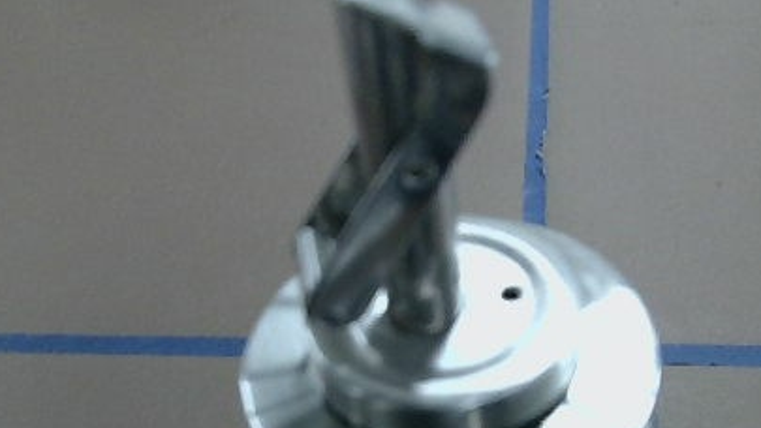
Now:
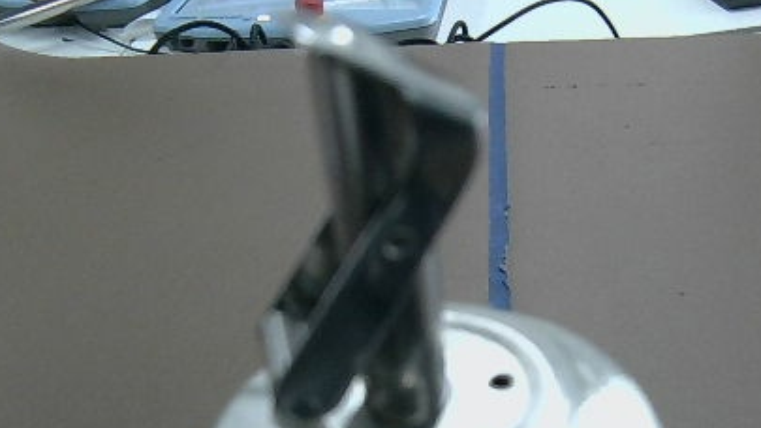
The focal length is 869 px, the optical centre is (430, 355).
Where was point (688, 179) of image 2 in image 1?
[736, 61]
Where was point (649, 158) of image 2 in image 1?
[696, 38]
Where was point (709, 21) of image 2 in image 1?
out of view
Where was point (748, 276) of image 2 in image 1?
out of view
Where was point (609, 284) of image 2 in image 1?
[646, 172]
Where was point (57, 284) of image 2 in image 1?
[100, 165]
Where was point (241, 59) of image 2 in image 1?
out of view
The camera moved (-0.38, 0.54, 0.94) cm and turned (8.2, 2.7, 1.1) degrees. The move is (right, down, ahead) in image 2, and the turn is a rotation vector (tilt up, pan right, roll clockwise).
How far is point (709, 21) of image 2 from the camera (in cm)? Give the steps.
Same point in image 1: out of view, so can't triangulate
Estimated depth ~ 89.1 cm
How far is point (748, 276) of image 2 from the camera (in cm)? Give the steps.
Same point in image 1: out of view, so can't triangulate
Estimated depth ~ 39.2 cm
